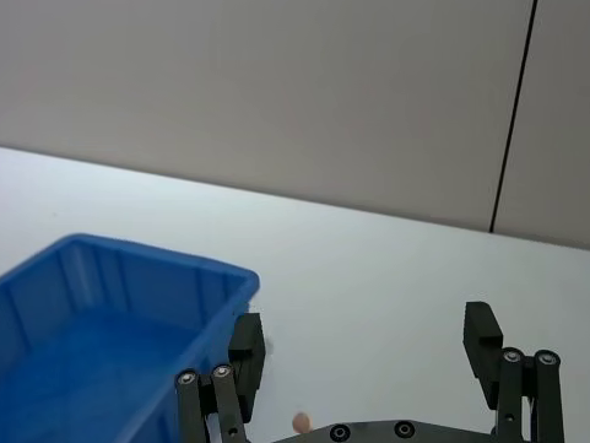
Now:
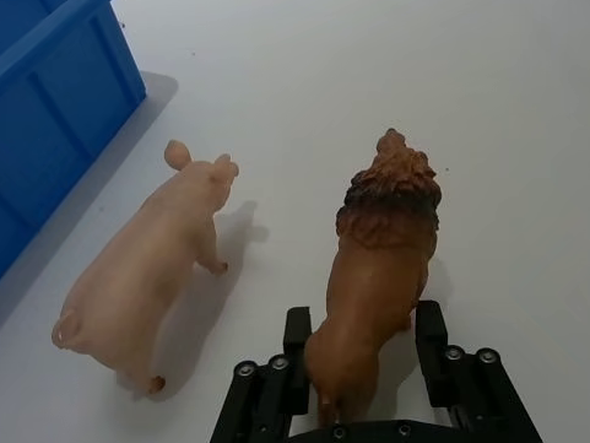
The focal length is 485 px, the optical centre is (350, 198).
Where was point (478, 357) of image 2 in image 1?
on the gripper
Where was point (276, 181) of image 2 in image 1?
hidden
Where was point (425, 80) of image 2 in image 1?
[456, 362]
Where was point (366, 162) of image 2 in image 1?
hidden
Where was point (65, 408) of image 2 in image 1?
out of view
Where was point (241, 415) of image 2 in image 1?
on the gripper
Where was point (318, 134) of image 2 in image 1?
[379, 401]
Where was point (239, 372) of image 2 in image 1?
on the gripper
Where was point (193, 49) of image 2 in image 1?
[281, 315]
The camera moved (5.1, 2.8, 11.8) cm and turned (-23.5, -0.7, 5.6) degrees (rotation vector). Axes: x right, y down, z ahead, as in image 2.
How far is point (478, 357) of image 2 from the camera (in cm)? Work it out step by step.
Same point in image 1: it moves with the camera, so can't triangulate
Depth: about 14.4 cm
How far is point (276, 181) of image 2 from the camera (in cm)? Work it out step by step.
Same point in image 1: hidden, so can't triangulate
Depth: about 24.3 cm
